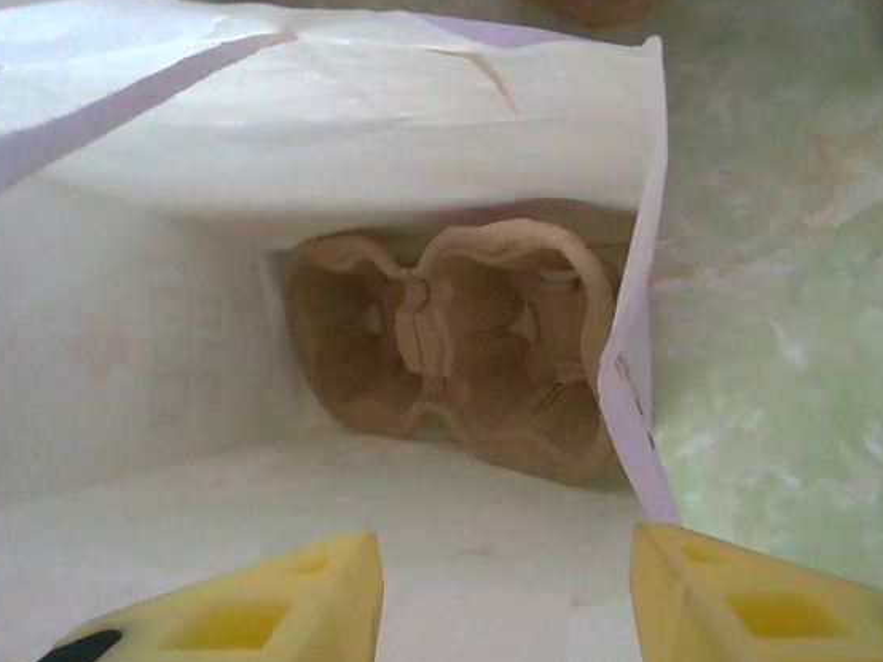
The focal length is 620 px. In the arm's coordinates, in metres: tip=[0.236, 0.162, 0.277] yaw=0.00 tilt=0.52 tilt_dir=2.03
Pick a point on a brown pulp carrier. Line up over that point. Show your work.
Brown pulp carrier: at (458, 345)
Going straight down, the gripper lands at: (619, 388)
Offset right in the picture ~ -0.064 m
Offset up in the picture ~ 0.028 m
Picture right, in the arm's axes = (cos(yaw), sin(yaw)) = (cos(0.00), sin(0.00)) = (1.000, 0.000)
Picture up, in the arm's axes = (-sin(yaw), cos(yaw)) = (0.000, 1.000)
Move = offset right * picture right + offset up * picture up = -0.064 * (1.000, 0.000) + 0.028 * (0.000, 1.000) = (-0.064, 0.028) m
Target = tip + move = (0.236, 0.162) + (-0.064, 0.028) = (0.172, 0.190) m
Length of the move = sqrt((-0.064)**2 + 0.028**2) = 0.070 m
Lined up before the move (within 0.02 m)? 0.070 >= 0.02, so no
